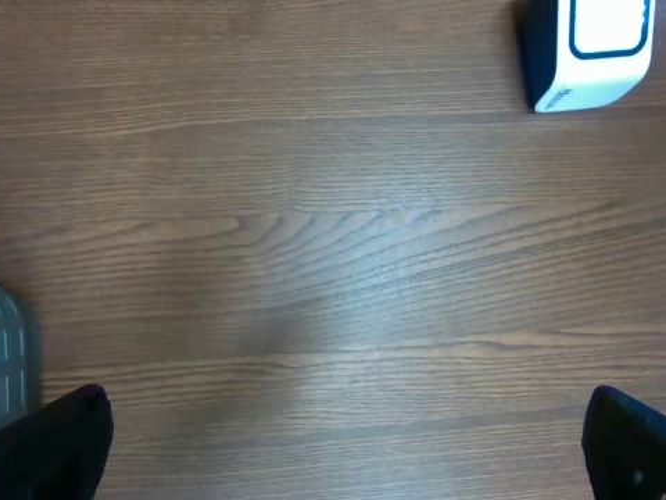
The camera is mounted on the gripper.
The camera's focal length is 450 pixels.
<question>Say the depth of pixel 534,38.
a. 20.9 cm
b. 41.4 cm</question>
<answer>b.</answer>
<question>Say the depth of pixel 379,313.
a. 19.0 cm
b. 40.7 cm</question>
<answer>b.</answer>
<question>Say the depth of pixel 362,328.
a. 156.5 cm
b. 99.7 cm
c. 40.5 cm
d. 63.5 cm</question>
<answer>c.</answer>
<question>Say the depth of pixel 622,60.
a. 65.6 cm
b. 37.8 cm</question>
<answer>b.</answer>
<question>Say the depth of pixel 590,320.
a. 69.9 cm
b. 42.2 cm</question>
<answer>b.</answer>
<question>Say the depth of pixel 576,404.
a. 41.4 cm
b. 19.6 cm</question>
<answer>a.</answer>
